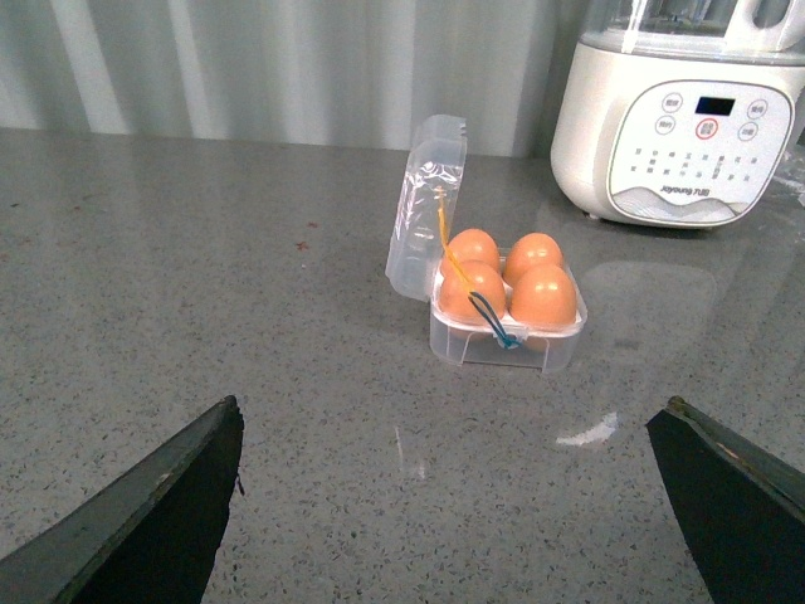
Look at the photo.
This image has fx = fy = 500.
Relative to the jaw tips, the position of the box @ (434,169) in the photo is higher.
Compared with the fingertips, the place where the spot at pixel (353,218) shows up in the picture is higher.
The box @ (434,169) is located 19.3 centimetres from the end effector's fingertips.
